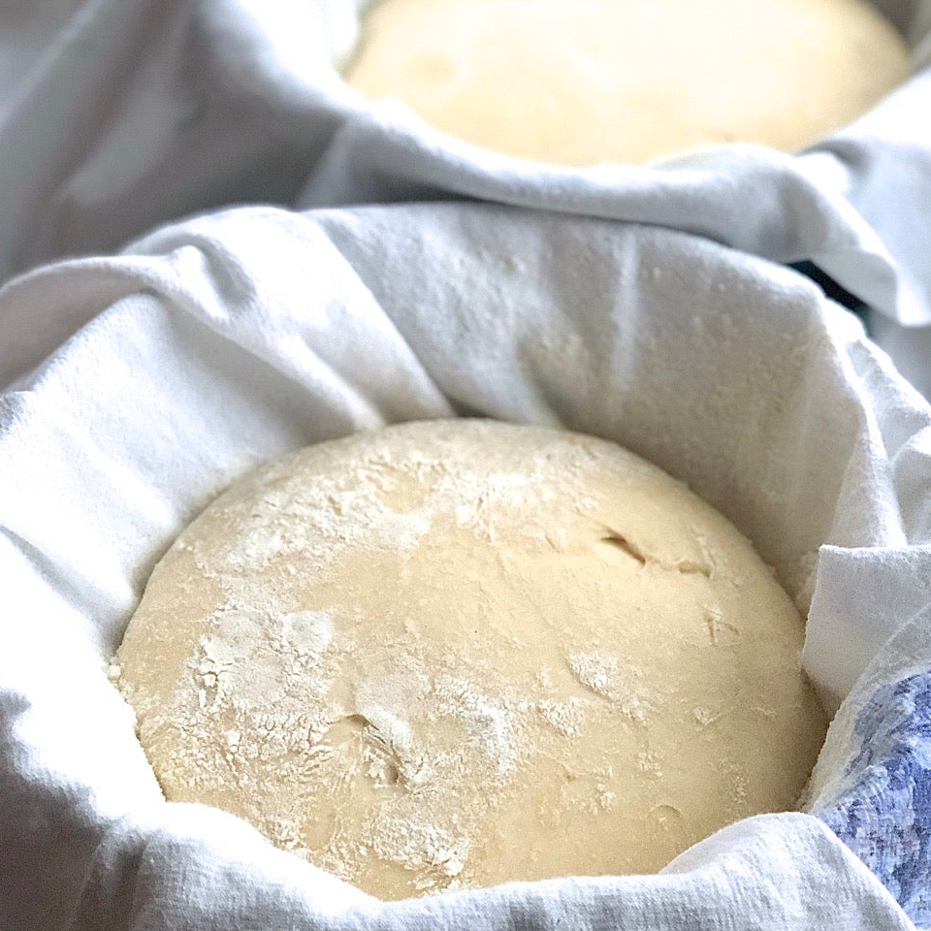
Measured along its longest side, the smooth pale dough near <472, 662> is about 18.5 cm.
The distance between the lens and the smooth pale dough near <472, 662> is 64.1 cm.
